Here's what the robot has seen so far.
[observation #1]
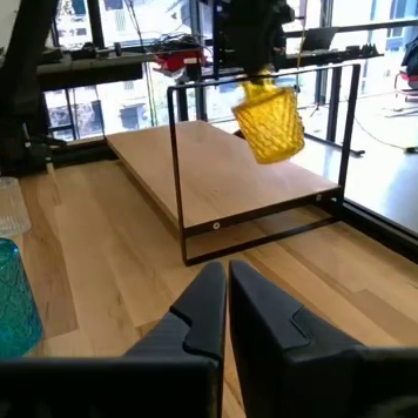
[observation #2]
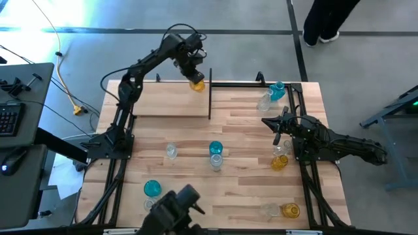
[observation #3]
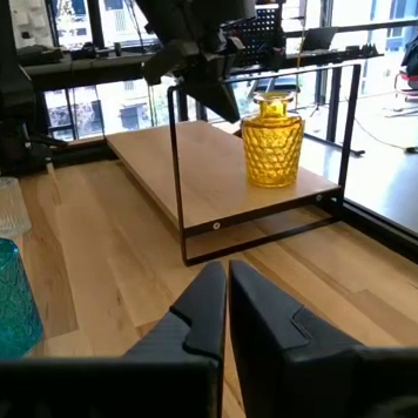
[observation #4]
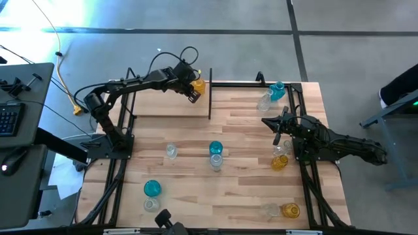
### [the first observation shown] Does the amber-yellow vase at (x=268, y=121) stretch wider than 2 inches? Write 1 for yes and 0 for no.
1

